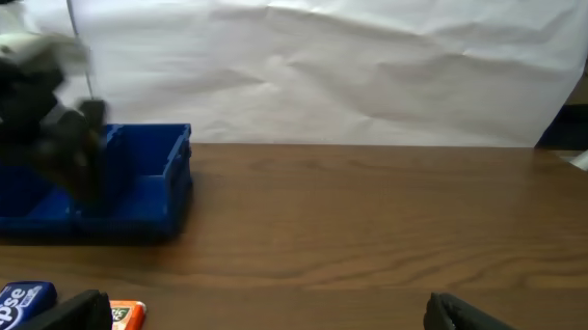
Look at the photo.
Is it an upward or downward move in the gripper's image to point at the orange box at [129, 310]?
A) up
B) down
Answer: B
What's the left/right, up/down, in/out move that gets the jaws onto the blue pack?
A) 20.1 cm left, 13.3 cm down, 12.4 cm forward
B) 20.1 cm left, 13.3 cm up, 12.4 cm forward
C) 20.1 cm right, 13.3 cm up, 12.4 cm forward
D) 20.1 cm right, 13.3 cm down, 12.4 cm forward
Answer: A
How far is the orange box at [129, 310] displaced sideways from the gripper fingers?
A) 11.9 cm left
B) 11.9 cm right
Answer: A
